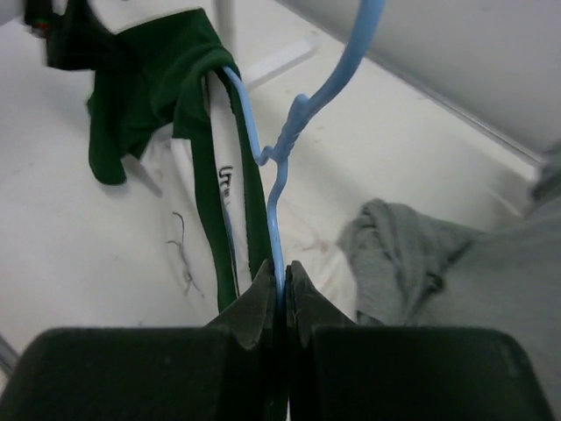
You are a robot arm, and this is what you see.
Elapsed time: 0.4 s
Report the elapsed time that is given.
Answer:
0.4 s
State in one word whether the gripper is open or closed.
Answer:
Closed
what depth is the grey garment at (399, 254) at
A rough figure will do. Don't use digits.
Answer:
four hundred sixty-four millimetres
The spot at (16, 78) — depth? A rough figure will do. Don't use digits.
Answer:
five hundred sixty-one millimetres
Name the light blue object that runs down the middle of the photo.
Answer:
a plastic clothes hanger
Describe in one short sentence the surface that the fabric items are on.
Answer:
They are on a plain white surface.
